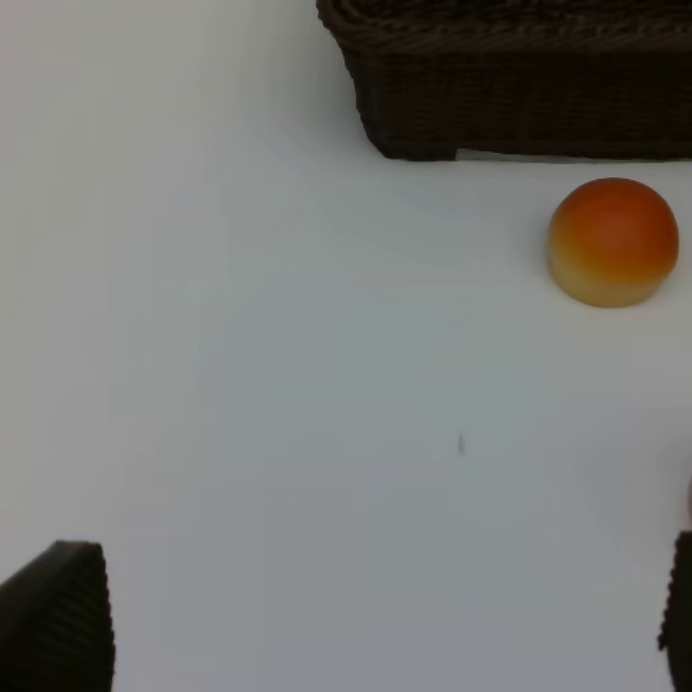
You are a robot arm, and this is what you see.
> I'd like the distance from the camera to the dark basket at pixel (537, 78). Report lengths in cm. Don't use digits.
forty-six centimetres
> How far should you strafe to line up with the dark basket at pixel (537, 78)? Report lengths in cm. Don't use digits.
nine centimetres to the right
